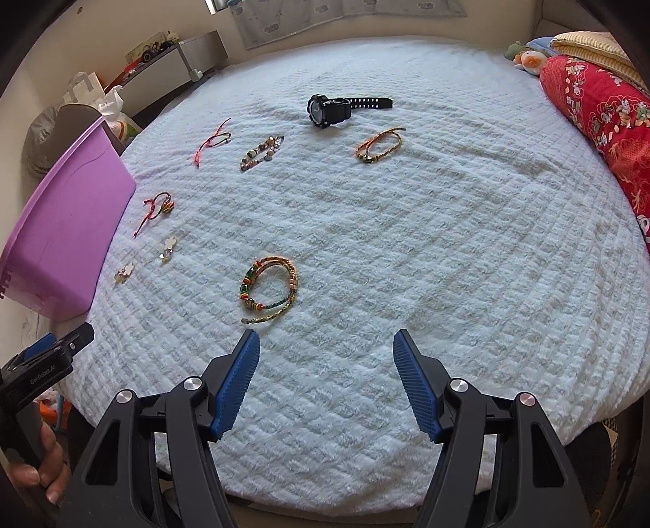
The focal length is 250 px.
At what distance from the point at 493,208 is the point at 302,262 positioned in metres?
0.198

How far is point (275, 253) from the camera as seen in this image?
22.2 centimetres

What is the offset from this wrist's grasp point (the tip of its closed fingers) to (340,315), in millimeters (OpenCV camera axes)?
(9, -8, 55)

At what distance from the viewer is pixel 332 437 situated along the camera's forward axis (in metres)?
0.143

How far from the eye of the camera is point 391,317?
17.5 cm

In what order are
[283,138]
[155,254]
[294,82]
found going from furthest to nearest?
1. [294,82]
2. [283,138]
3. [155,254]

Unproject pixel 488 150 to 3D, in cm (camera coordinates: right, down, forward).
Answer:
(21.2, -16.5, 24.5)

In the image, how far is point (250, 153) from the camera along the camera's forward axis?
0.318m

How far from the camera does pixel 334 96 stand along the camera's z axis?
385 mm

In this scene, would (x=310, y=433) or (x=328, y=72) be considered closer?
(x=310, y=433)

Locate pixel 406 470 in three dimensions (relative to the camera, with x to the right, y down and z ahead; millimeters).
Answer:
(53, 129, 123)

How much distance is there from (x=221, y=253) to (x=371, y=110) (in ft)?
1.019

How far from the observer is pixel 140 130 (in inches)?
28.51

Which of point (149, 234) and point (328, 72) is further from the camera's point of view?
point (328, 72)

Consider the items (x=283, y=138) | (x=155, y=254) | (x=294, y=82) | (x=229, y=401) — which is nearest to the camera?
(x=229, y=401)

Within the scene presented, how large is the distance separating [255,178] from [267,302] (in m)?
0.171

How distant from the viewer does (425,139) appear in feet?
0.888

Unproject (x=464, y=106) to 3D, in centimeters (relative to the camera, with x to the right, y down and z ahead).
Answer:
(24.1, -29.9, 31.1)

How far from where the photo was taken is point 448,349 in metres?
0.156

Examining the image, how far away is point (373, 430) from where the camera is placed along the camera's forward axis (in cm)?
14.0

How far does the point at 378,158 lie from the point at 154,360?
324mm

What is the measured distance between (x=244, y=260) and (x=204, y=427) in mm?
182

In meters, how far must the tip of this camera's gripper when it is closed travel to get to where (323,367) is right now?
0.047

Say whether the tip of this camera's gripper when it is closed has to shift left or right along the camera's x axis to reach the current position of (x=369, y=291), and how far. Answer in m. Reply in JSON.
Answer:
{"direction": "right", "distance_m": 0.032}

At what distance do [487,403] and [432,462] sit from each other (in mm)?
95

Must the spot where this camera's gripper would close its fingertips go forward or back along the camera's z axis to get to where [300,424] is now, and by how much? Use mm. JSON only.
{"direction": "forward", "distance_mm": 22}

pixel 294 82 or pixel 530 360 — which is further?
pixel 294 82
